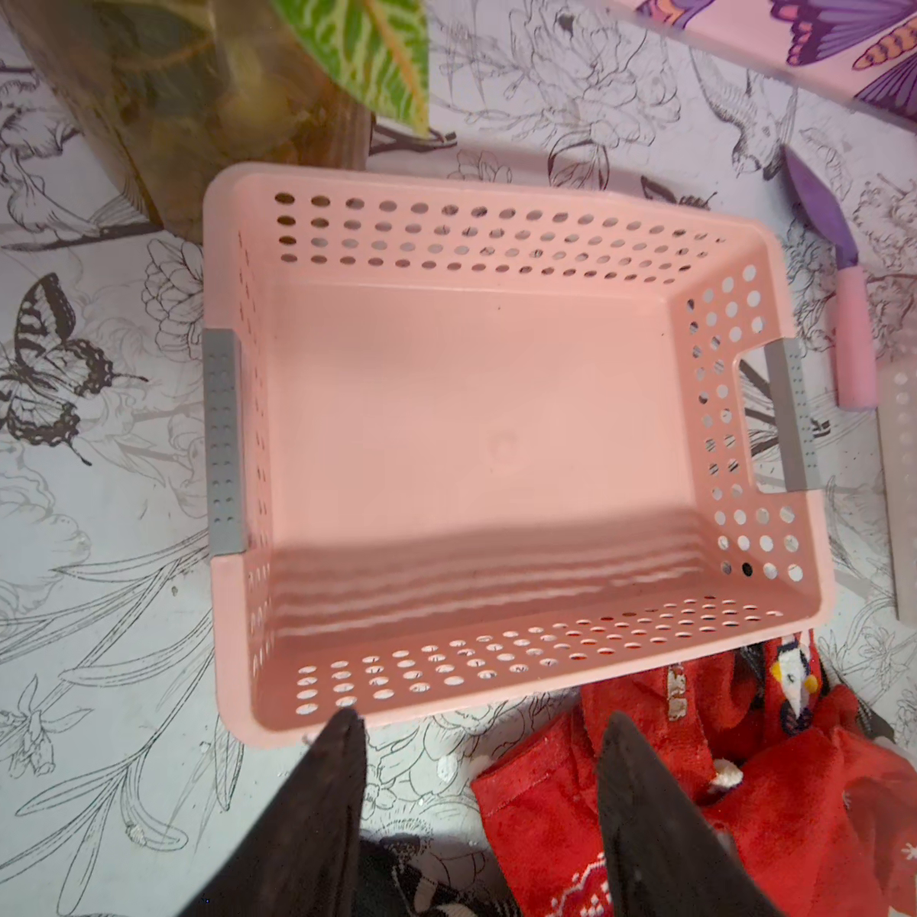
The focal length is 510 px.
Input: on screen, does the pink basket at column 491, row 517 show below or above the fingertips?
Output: The pink basket at column 491, row 517 appears above the fingertips in the picture.
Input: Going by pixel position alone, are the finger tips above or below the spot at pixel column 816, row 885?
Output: The finger tips appear above the spot at pixel column 816, row 885 in the image.
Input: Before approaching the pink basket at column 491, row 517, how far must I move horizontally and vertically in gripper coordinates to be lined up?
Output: The gripper should go 0.4 centimetres to the right and 8.2 centimetres down.
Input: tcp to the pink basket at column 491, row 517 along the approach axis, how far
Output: The pink basket at column 491, row 517: 19.1 centimetres.
